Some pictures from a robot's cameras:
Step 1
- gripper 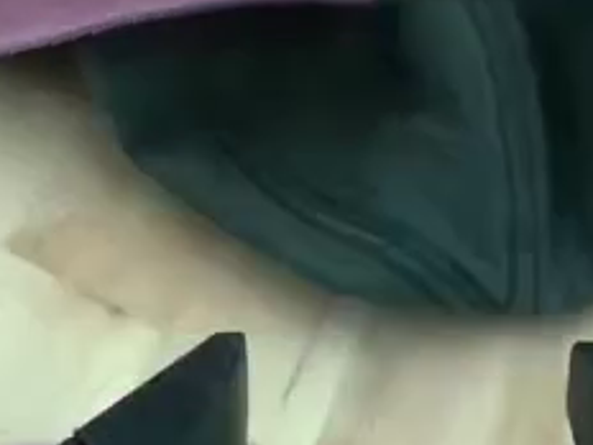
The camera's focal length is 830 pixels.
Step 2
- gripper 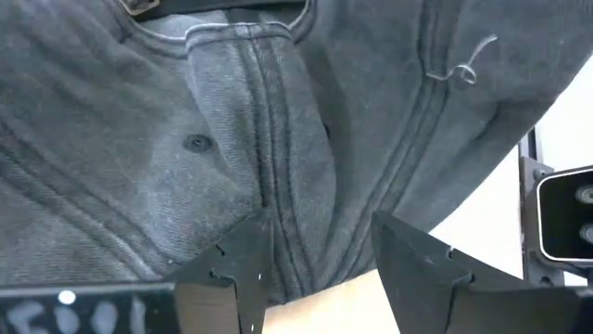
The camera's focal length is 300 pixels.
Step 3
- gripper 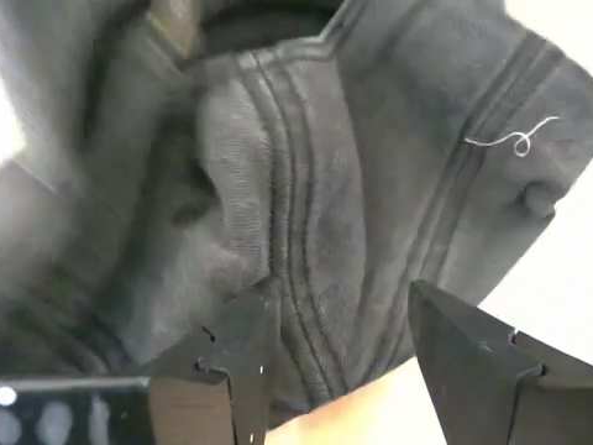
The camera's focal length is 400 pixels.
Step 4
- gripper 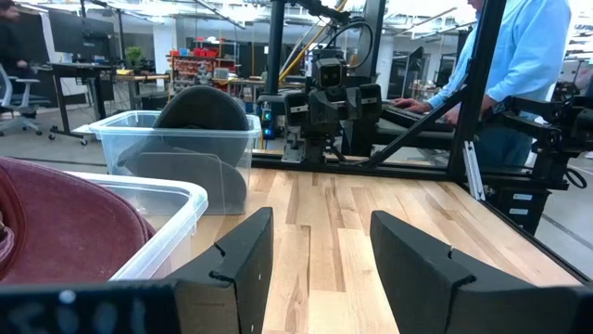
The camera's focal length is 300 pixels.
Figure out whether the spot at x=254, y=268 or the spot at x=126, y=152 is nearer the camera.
The spot at x=254, y=268.
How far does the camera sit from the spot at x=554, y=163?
Roughly 28.5 inches.
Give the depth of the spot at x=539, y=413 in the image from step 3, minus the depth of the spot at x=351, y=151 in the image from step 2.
-3.9 inches.
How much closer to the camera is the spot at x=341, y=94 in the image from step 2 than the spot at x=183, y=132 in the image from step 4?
12.8 inches.
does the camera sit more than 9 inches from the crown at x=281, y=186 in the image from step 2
No.
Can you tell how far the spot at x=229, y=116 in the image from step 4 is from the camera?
Roughly 20.1 inches.
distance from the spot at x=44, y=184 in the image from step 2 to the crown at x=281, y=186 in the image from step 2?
Roughly 3.8 inches.
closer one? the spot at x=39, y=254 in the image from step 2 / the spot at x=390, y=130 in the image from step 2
The spot at x=39, y=254 in the image from step 2.
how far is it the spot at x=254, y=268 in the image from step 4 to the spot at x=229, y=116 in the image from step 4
Roughly 18.3 inches.
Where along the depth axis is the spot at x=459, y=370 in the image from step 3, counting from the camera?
Roughly 3.0 inches.
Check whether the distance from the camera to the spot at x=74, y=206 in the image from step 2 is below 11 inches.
Yes.
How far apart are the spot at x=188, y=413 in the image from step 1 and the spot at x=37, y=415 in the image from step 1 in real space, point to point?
Roughly 6.0 inches.
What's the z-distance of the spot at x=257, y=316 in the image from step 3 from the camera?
Roughly 3.1 inches.
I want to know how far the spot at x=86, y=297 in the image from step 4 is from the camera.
Roughly 1.4 inches.
